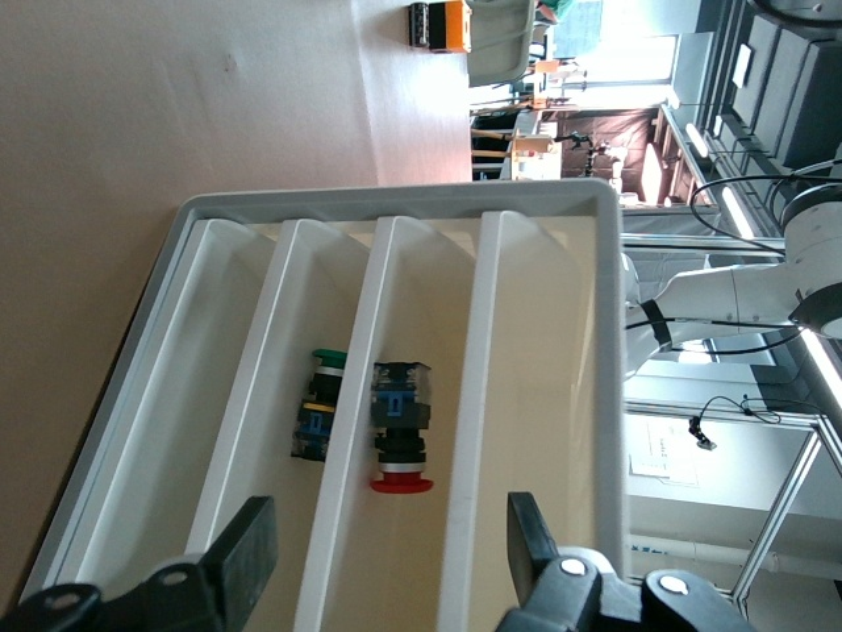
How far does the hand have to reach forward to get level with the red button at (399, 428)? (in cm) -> About 13.4 centimetres.
